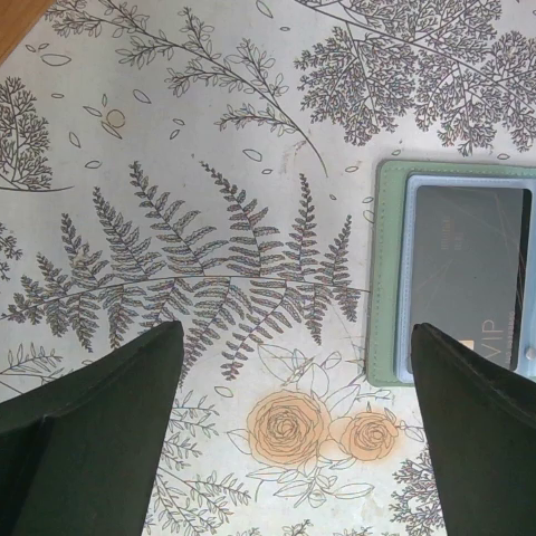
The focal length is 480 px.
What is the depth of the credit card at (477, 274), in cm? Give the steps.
Physical size ≈ 5.2 cm
Endpoints: (412, 269), (522, 279)
Size in the image = √((522 - 412)² + (279 - 269)²) = 110 px
Distance from the camera = focal length · physical size / size in the image = 480 · 5.2 / 110 = 22.7 cm
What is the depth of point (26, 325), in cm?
21.0
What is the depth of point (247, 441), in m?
0.230
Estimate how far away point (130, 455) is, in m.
0.106
